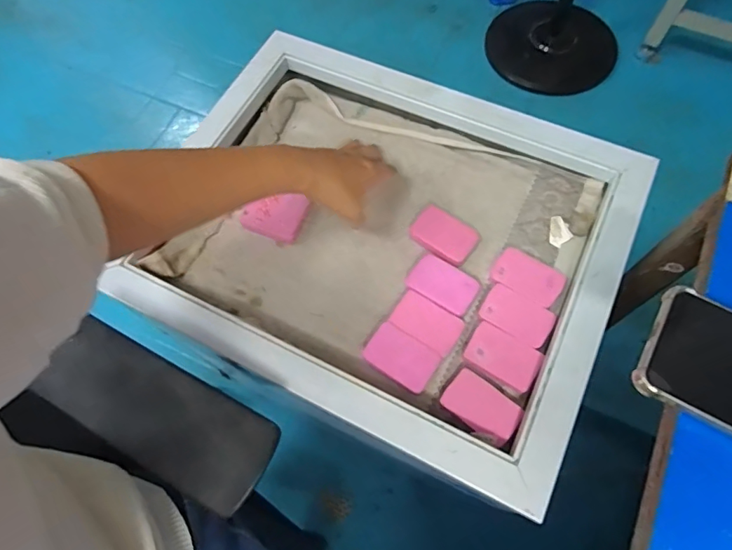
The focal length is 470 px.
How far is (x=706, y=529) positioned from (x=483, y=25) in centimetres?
148.8

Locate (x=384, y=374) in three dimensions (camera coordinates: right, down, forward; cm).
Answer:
(1.9, 9.9, 47.1)

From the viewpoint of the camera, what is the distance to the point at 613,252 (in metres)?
0.483

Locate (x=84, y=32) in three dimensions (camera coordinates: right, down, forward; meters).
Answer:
(-0.924, -0.795, 1.549)

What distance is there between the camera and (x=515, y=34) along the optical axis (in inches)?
54.17

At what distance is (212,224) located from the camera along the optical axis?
561 mm

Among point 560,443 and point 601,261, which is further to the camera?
point 601,261

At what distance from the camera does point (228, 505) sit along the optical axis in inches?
13.17

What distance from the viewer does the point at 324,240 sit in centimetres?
55.3

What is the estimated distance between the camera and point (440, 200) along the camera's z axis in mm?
572

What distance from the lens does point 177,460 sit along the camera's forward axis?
1.118 ft

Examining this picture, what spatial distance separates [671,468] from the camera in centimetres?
27.3

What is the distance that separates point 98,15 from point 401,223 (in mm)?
1572

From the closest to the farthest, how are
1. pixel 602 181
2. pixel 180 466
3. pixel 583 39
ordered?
pixel 180 466 → pixel 602 181 → pixel 583 39

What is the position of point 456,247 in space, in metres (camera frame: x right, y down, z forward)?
(0.101, -0.030, 0.529)

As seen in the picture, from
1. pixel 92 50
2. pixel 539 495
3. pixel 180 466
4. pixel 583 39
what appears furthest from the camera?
pixel 92 50

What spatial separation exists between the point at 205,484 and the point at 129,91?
61.81 inches

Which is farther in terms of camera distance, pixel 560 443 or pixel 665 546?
pixel 560 443

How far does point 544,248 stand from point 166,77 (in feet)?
4.708

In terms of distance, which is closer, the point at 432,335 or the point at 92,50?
the point at 432,335

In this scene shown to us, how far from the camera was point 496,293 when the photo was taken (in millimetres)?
503

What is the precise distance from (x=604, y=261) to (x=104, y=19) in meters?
1.745

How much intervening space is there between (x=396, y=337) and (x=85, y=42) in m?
1.653
